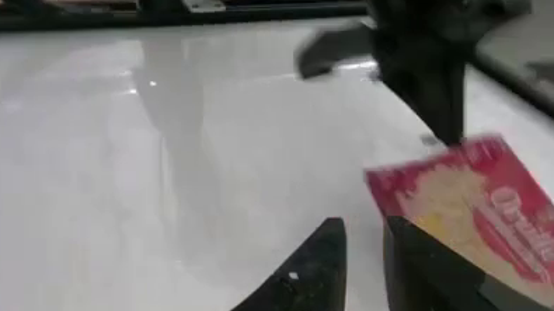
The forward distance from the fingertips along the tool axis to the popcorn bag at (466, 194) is seventeen centimetres.
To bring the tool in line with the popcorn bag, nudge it right.
